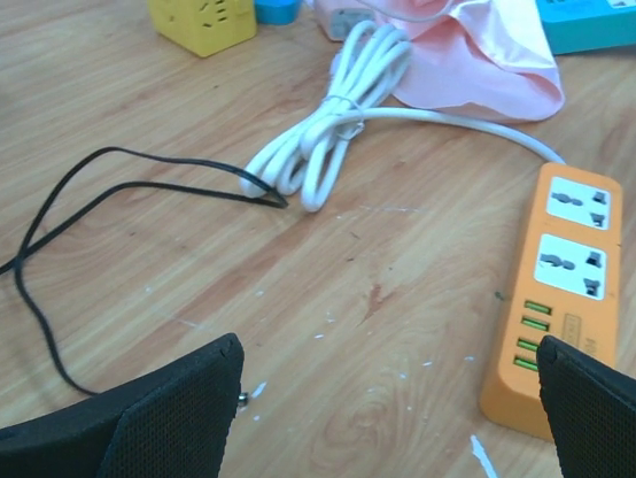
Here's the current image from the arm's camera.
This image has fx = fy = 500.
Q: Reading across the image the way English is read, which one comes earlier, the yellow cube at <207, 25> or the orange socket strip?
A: the yellow cube
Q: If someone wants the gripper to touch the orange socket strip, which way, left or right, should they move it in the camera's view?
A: right
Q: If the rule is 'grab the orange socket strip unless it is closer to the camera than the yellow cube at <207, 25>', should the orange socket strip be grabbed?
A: no
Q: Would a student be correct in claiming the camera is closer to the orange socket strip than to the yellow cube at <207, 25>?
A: yes
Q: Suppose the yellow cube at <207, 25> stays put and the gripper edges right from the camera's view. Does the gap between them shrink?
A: no
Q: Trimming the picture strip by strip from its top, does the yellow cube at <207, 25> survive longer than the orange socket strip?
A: no
